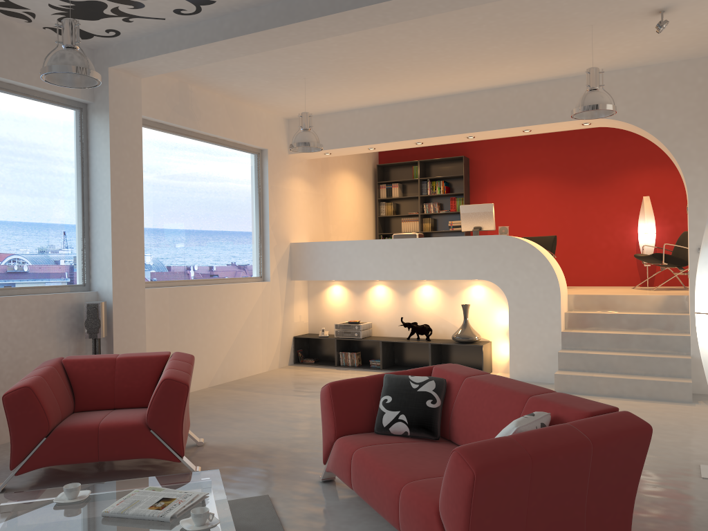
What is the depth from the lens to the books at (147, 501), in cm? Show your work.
Edges: (101, 515), (207, 494)
True span parallel to the image plane: about 50.2 cm
Span in the image = sqrt((207 - 101)^2 + (515 - 494)^2) = 108 px
Focal length: about 610 px
Distance from the camera = focal length * true span / span in the image = 610 * 50.2 / 108 = 283.5 cm
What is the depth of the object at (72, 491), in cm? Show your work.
Edges: (54, 498), (90, 495)
True span parallel to the image plane: about 17.6 cm
Span in the image = sqrt((90 - 54)^2 + (498 - 495)^2) = 36 px
Distance from the camera = focal length * true span / span in the image = 610 * 17.6 / 36 = 298.2 cm
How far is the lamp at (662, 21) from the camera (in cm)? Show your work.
Edges: (663, 11), (656, 32)
True span parallel to the image plane: about 18.6 cm
Span in the image = sqrt((663 - 656)^2 + (32 - 11)^2) = 22 px
Distance from the camera = focal length * true span / span in the image = 610 * 18.6 / 22 = 515.7 cm
